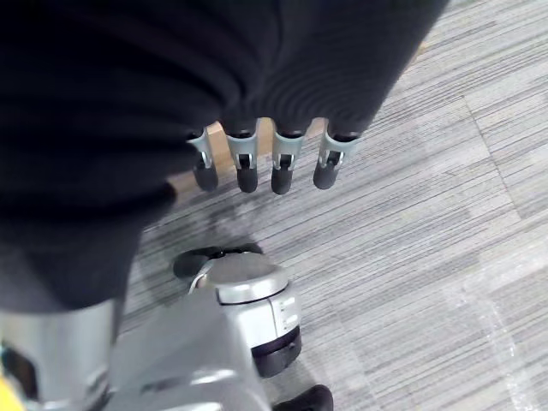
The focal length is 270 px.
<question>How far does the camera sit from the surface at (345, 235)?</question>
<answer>566 mm.</answer>
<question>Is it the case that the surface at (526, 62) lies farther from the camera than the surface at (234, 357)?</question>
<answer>Yep.</answer>
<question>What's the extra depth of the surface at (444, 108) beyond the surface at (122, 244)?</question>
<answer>490 mm.</answer>
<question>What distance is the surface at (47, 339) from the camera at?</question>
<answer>69 mm.</answer>
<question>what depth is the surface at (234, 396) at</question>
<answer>186 mm.</answer>
